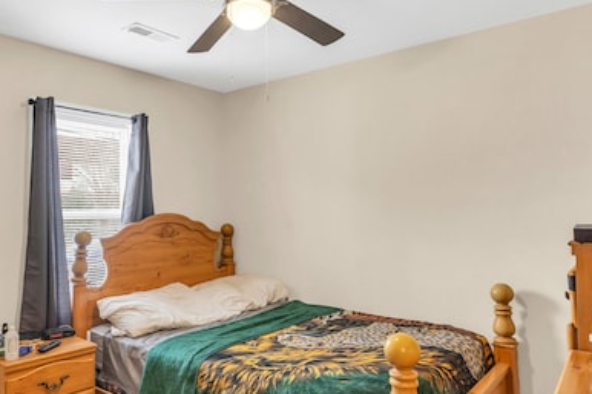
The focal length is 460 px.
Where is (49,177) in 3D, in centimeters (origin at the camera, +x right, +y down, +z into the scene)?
(-158, -13, 271)

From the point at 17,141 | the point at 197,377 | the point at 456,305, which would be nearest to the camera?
the point at 197,377

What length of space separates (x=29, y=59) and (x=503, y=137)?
3.05 metres

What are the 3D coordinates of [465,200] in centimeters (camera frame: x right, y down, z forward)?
(106, 2, 318)

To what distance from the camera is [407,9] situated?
273cm

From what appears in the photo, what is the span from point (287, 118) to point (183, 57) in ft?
3.48

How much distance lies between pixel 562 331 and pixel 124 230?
9.22 feet

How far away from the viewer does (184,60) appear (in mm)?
3319

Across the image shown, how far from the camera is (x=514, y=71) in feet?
9.94

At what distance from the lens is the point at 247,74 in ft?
12.4

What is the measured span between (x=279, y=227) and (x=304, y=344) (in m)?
1.48

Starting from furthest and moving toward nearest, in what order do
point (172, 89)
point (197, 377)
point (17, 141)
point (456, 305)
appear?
point (172, 89)
point (456, 305)
point (17, 141)
point (197, 377)

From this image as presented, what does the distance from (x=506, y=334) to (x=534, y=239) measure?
1.94 ft

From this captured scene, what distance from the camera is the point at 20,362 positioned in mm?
2215

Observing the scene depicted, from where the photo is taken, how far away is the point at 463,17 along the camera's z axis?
2.90 metres

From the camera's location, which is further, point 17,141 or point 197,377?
point 17,141

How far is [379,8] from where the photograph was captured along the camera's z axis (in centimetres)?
269

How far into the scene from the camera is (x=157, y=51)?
309cm

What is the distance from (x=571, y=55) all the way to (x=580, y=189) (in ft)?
2.47

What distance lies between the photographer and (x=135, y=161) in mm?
3377

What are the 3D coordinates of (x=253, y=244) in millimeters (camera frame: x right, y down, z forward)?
(-399, 428, 4104)

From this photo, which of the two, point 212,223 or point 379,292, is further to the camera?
point 212,223
